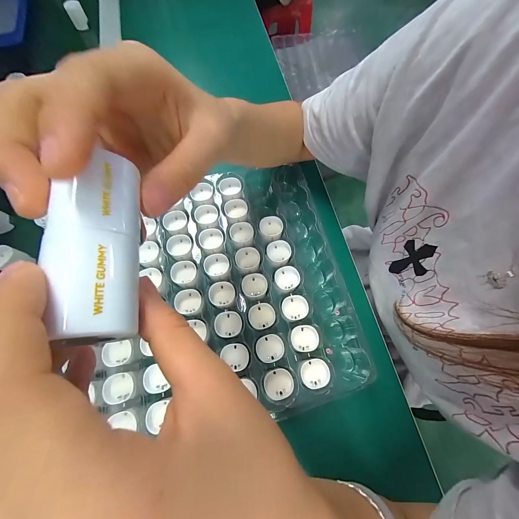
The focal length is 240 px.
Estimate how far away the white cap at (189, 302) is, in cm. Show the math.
Opposite edges: (173, 302), (202, 302)
Physical size ≈ 3.4 cm
Apparent size = 202 - 173 = 29 px
Distance from the camera = focal length · physical size / apparent size = 240 · 3.4 / 29 = 28.1 cm
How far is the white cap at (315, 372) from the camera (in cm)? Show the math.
Opposite edges: (314, 358), (314, 390)
Physical size ≈ 3.5 cm
Apparent size = 390 - 358 = 32 px
Distance from the camera = focal length · physical size / apparent size = 240 · 3.5 / 32 = 26.2 cm
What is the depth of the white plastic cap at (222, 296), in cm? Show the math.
Opposite edges: (208, 294), (236, 294)
Physical size ≈ 3.4 cm
Apparent size = 236 - 208 = 28 px
Distance from the camera = focal length · physical size / apparent size = 240 · 3.4 / 28 = 29.1 cm
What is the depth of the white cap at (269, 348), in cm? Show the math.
Opposite edges: (270, 334), (269, 363)
Physical size ≈ 3.3 cm
Apparent size = √((270 - 269)² + (363 - 334)²) = 29 px
Distance from the camera = focal length · physical size / apparent size = 240 · 3.3 / 29 = 27.3 cm
